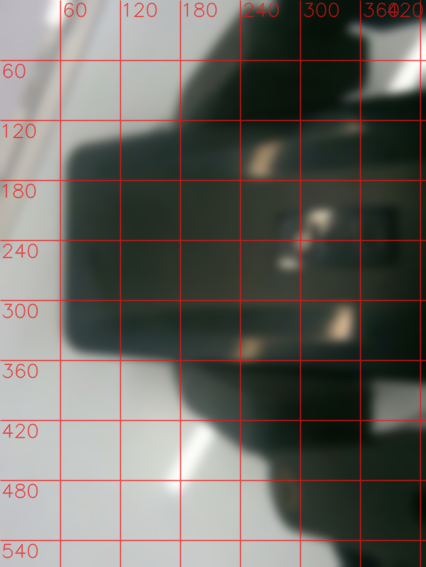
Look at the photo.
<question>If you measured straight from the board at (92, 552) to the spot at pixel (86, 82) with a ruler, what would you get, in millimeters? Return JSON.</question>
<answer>{"value_mm": 150}</answer>
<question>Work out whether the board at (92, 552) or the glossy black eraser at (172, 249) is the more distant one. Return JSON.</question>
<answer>{"value": "board"}</answer>
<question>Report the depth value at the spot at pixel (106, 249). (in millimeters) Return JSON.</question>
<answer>{"value_mm": 94}</answer>
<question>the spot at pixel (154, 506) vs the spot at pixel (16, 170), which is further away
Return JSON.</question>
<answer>{"value": "spot at pixel (16, 170)"}</answer>
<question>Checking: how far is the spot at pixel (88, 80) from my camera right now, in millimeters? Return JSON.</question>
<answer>{"value_mm": 139}</answer>
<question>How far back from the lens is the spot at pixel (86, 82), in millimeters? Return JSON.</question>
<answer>{"value_mm": 139}</answer>
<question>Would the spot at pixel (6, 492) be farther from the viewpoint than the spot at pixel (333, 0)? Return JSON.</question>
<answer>{"value": true}</answer>
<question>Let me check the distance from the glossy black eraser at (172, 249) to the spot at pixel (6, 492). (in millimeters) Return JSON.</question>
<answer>{"value_mm": 122}</answer>
